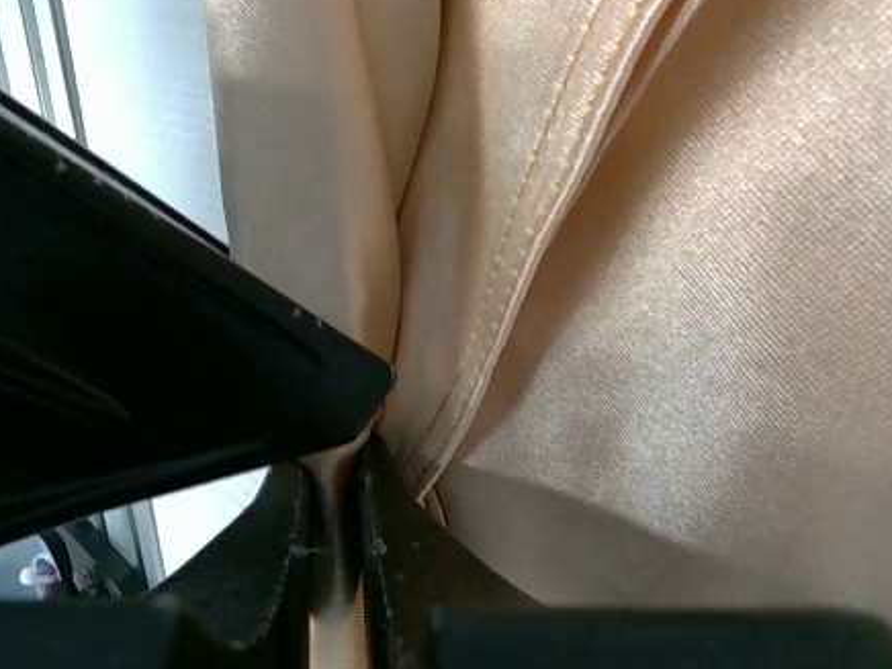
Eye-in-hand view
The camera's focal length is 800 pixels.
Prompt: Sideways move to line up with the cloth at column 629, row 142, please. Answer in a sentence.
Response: I need to move sideways to line up with the cloth at column 629, row 142, and the move is 3.4 cm right.

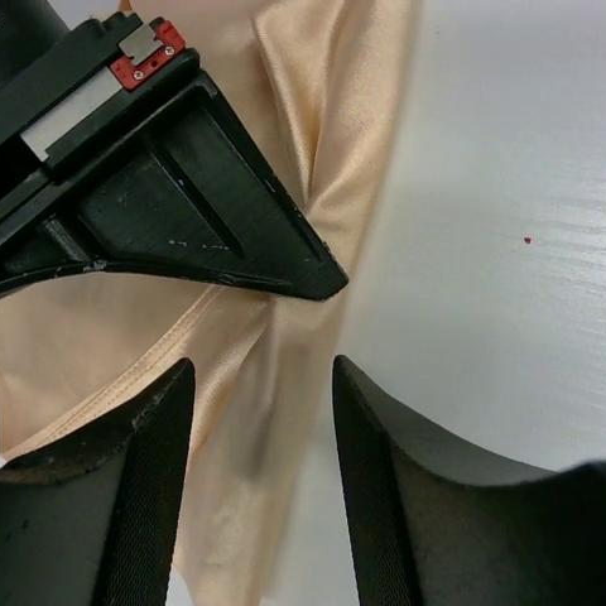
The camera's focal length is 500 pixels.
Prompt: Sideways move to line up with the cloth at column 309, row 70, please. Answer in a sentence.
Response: I need to move sideways to line up with the cloth, and the move is 2.0 cm right.

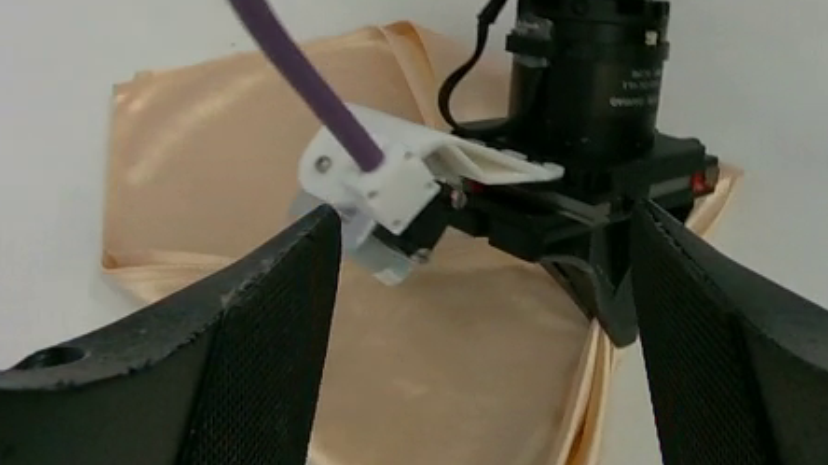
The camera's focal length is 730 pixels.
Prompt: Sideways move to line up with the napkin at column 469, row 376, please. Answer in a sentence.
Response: I need to move sideways to line up with the napkin, and the move is 0.6 cm left.

